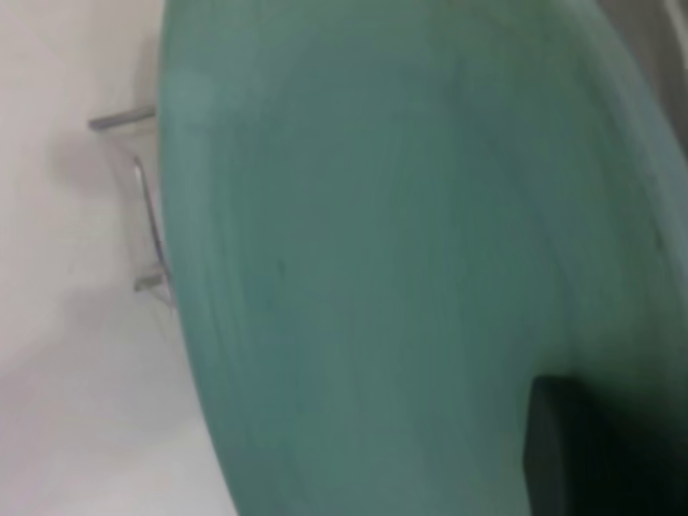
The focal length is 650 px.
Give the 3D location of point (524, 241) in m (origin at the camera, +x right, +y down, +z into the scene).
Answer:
(0.041, -0.005, 0.143)

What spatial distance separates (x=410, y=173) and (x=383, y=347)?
58 millimetres

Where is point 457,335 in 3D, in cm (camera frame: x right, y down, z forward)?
(3.1, 1.9, 17.2)

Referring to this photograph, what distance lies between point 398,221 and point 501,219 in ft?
0.13

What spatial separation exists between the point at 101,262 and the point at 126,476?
124 millimetres

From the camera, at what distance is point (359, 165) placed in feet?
0.63

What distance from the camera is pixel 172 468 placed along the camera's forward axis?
0.39 meters

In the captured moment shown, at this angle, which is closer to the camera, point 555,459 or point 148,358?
point 555,459

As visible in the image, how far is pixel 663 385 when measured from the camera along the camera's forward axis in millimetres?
107

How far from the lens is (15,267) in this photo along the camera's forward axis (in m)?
0.34

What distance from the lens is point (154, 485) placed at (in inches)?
15.05

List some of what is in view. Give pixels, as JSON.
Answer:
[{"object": "plate", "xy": [409, 259]}, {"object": "rack wire", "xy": [151, 214]}]

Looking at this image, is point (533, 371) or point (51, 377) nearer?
point (533, 371)

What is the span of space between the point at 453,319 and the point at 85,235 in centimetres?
24.1

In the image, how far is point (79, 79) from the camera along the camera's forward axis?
33.6cm

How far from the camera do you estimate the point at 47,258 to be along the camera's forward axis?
34.1 cm

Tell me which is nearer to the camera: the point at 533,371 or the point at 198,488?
the point at 533,371

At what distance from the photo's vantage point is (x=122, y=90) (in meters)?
0.34
